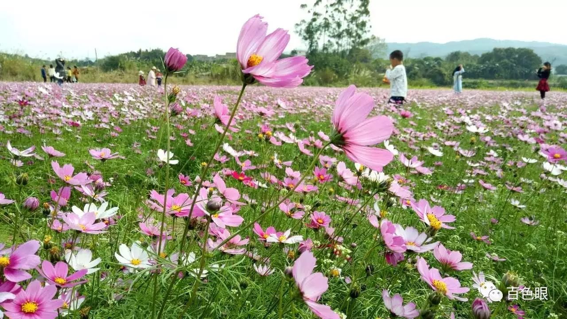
How long do you think the white cosmos flower at x=96, y=210 is?
about 7.0 centimetres
What depth does the camera see the white cosmos flower at x=96, y=210 at?
about 62.5 centimetres
